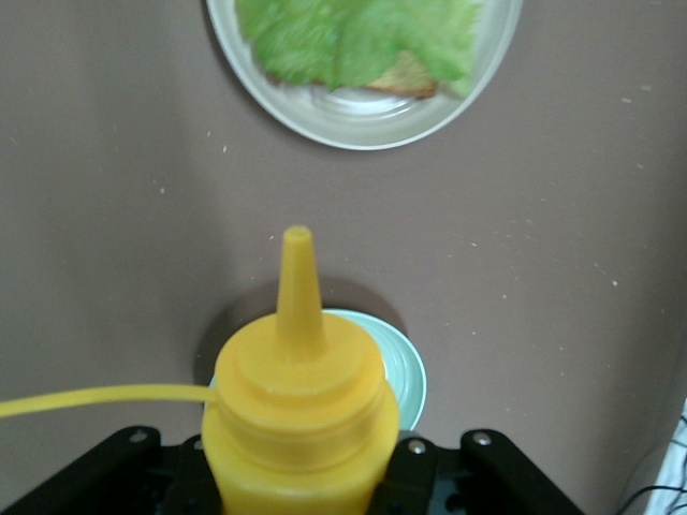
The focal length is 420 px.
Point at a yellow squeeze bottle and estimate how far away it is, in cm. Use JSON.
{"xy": [302, 423], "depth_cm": 9.4}
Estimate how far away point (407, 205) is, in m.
0.338
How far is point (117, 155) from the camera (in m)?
0.280
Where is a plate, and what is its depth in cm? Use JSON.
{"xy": [345, 118], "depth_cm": 29.1}
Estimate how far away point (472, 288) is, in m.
0.384
